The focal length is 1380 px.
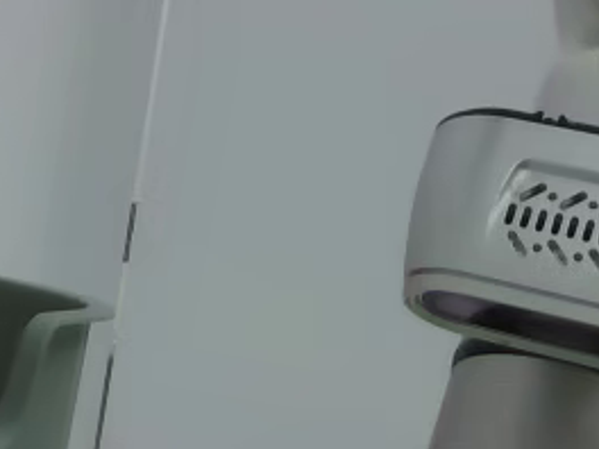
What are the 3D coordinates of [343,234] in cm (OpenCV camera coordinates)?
(2.9, 0.7, 93.4)

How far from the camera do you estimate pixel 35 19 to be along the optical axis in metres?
0.820

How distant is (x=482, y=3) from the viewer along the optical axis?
90.3cm

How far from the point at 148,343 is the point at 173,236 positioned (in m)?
0.079

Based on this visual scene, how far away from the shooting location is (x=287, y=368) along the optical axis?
0.947 metres

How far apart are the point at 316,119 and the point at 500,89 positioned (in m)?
0.121

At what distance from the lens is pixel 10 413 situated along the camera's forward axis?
0.394 m

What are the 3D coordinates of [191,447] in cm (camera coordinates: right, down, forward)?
(-7.6, 15.9, 97.1)

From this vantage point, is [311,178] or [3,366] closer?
[3,366]

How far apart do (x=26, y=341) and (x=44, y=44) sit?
46.4cm

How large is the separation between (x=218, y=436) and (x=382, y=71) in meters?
0.275

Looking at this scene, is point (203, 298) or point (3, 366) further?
point (203, 298)

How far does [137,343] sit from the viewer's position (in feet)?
3.224

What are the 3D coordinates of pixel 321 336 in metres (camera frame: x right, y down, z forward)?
(0.015, 0.076, 0.940)

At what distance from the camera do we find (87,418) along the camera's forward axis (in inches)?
38.44

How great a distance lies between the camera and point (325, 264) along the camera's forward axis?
36.93 inches

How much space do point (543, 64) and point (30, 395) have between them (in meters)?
0.567

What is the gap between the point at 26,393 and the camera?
39.5cm

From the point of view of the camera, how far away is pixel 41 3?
824 millimetres

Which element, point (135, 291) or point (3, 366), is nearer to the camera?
point (3, 366)

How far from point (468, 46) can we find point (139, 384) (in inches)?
12.80
